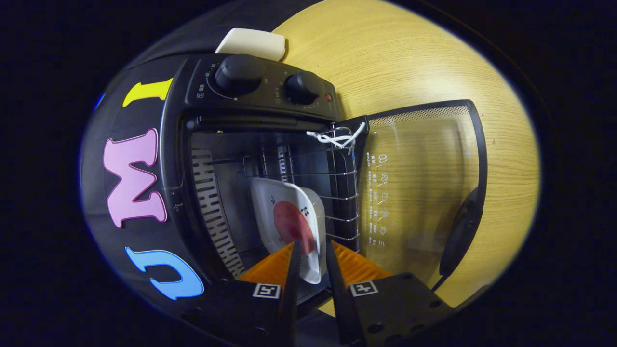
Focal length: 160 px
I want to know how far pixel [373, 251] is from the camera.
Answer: ~206 millimetres
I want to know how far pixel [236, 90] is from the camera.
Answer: ~80 millimetres
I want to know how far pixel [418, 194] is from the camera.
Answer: ~149 millimetres
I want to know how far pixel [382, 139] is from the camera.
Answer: ~168 millimetres
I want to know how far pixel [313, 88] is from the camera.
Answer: ~116 millimetres
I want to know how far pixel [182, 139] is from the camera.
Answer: ~66 millimetres
